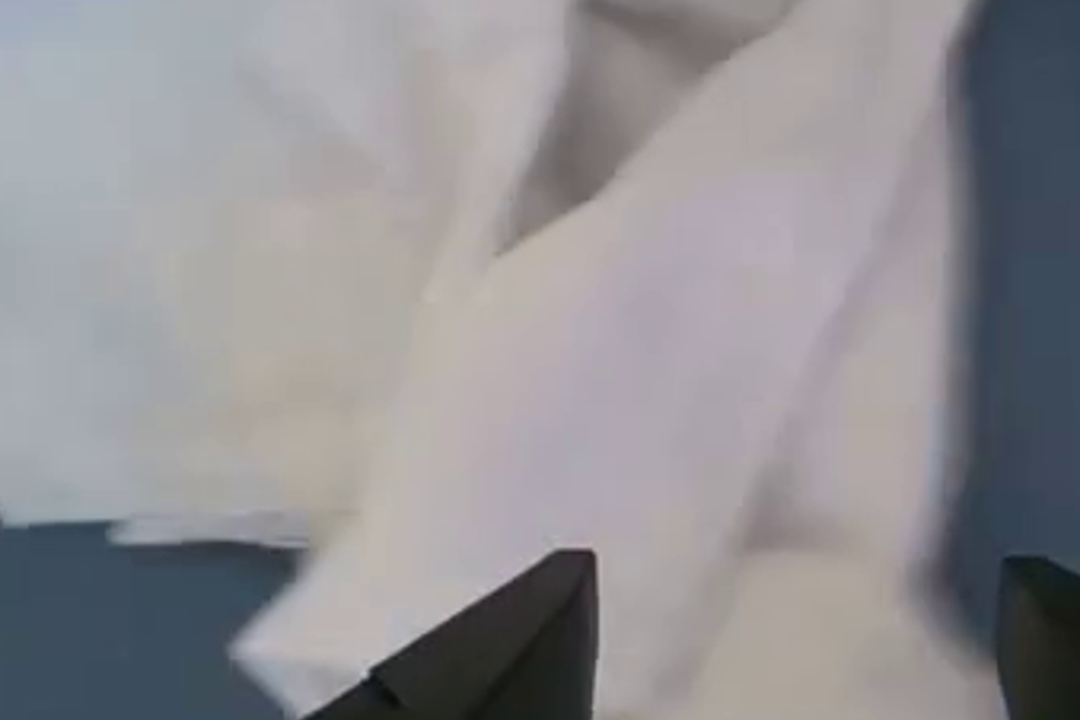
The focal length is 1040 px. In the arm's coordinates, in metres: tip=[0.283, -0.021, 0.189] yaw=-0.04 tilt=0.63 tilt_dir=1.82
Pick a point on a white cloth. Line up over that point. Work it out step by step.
White cloth: at (396, 160)
Spot straight below the gripper: (865, 645)
Offset right in the image ~ -0.140 m
Offset up in the image ~ 0.148 m
Image right, in the arm's axes = (cos(yaw), sin(yaw)) = (cos(-0.04), sin(-0.04)) = (0.999, -0.040)
Image up, in the arm's axes = (-sin(yaw), cos(yaw)) = (0.040, 0.999)
Move = offset right * image right + offset up * image up = -0.140 * (0.999, -0.040) + 0.148 * (0.040, 0.999) = (-0.134, 0.153) m
New position = tip + move = (0.283, -0.021) + (-0.134, 0.153) = (0.149, 0.132) m
Distance to move = sqrt((-0.134)**2 + 0.153**2) = 0.203 m
Already lined up (within 0.02 m)? 0.203 >= 0.02, so no
